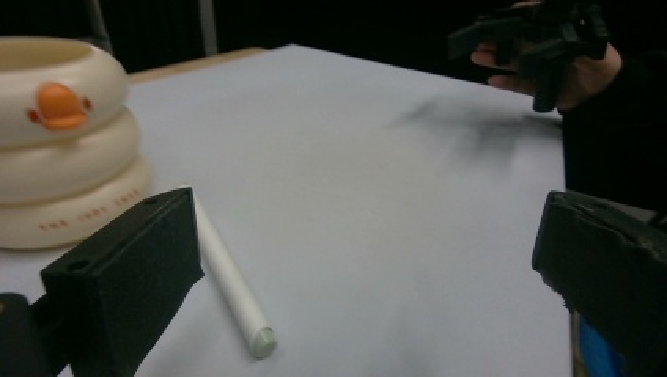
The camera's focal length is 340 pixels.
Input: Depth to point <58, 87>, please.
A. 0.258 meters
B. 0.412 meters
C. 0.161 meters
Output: C
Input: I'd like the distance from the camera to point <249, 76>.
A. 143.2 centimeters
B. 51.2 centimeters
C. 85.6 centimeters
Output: B
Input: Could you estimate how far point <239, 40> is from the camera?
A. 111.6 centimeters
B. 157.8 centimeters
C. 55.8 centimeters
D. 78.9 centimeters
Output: B
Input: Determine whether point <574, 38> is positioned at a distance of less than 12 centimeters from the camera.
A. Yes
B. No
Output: B
